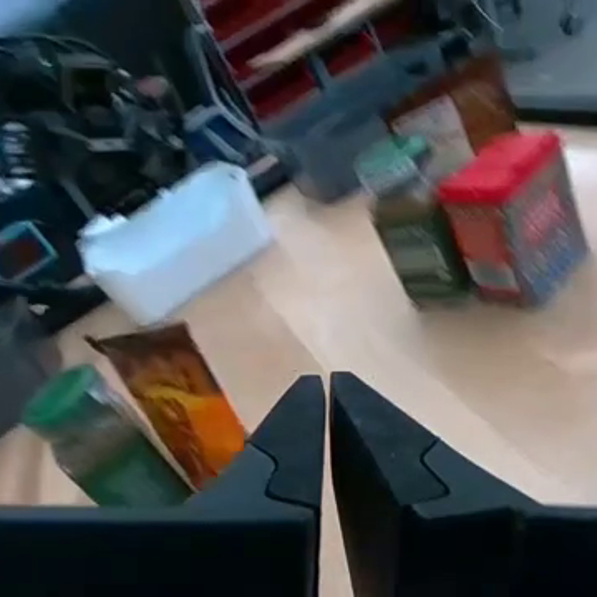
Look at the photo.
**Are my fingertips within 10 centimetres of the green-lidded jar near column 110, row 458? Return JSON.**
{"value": false}

